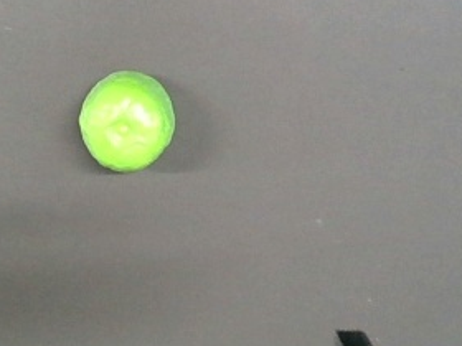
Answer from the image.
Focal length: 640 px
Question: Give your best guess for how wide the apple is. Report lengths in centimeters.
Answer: Roughly 7.3 centimetres

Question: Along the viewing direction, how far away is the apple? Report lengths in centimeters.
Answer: Roughly 45.3 centimetres

